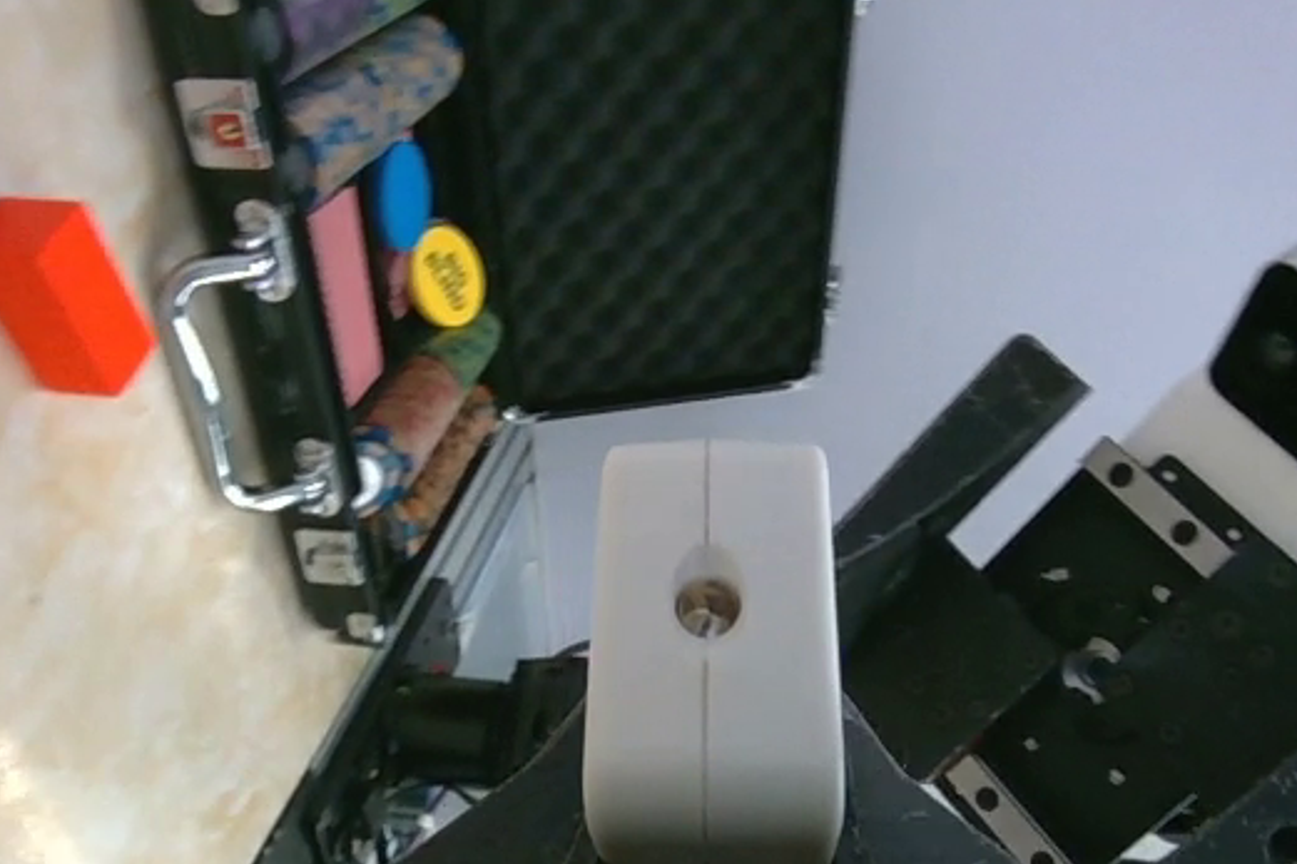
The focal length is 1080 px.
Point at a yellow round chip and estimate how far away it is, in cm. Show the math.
Position in the image: (449, 290)
Opposite edges: (448, 225), (448, 327)
Size in pixels = 327 - 225 = 102 px
True size ≈ 5.2 cm
Distance = focal length * true size / size in pixels = 1080 * 5.2 / 102 = 55.1 cm
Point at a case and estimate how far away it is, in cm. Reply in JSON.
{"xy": [633, 135], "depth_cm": 59.5}
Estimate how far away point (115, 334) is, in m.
0.309
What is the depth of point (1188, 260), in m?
0.712
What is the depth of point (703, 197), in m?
0.625
